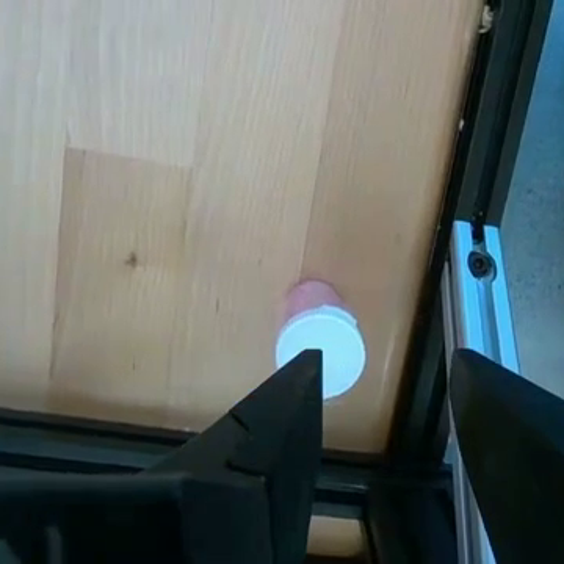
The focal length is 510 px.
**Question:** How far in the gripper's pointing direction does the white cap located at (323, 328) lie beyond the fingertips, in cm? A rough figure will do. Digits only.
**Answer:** 4

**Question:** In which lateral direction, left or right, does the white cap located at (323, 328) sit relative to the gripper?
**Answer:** left

